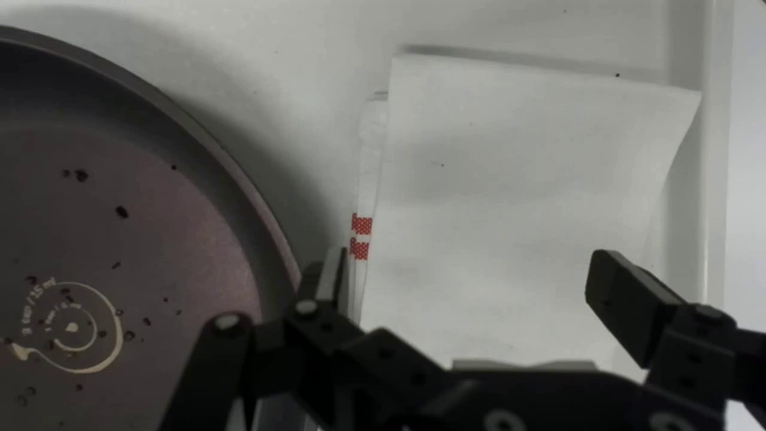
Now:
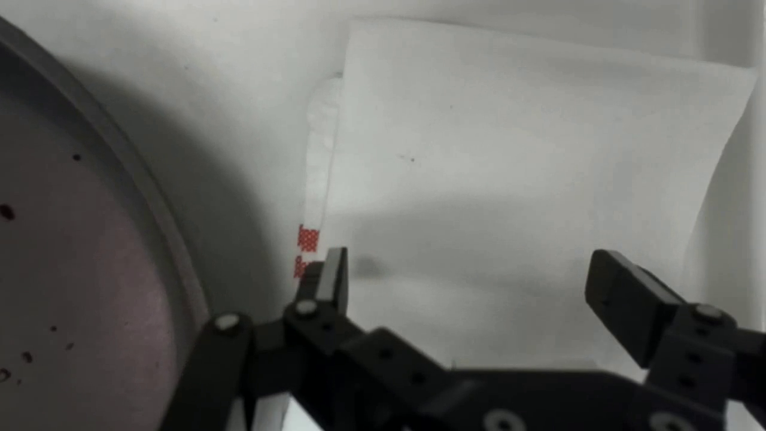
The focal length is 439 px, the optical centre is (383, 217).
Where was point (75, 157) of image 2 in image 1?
[173, 167]
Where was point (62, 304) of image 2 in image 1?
[170, 282]
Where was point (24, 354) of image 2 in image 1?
[144, 319]
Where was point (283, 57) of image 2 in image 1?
[333, 80]
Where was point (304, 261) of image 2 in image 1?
[358, 241]
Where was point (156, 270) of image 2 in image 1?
[242, 253]
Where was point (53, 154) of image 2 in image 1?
[154, 165]
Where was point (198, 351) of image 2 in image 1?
on the gripper
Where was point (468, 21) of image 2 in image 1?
[481, 46]
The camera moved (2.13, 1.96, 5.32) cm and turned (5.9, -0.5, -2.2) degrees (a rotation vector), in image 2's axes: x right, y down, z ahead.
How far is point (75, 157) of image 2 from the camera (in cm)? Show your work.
Match in image 1: (173, 167)
Lens distortion: small
Corrected for the turn = (173, 167) rotated by (-5.9, 0.5, 2.2) degrees = (180, 205)
Shift in x = 180 - 75 = 105 px
Pixels from centre = 180 - 383 = -203 px
Depth = (focal length * move right - pixels from centre * move ahead) / shift = (439 * 2.13 - (-203) * 5.32) / 105 = (935.07 - (-1079.96)) / 105 = 2015.03 / 105 = 19.2 cm
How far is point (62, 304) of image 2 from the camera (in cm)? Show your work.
Match in image 1: (170, 282)
Lens distortion: small
Corrected for the turn = (170, 282) rotated by (-5.9, 0.5, 2.2) degrees = (167, 320)
Shift in x = 167 - 62 = 105 px
Pixels from centre = 167 - 383 = -216 px
Depth = (focal length * move right - pixels from centre * move ahead) / shift = (439 * 2.13 - (-216) * 5.32) / 105 = (935.07 - (-1149.12)) / 105 = 2084.19 / 105 = 19.8 cm
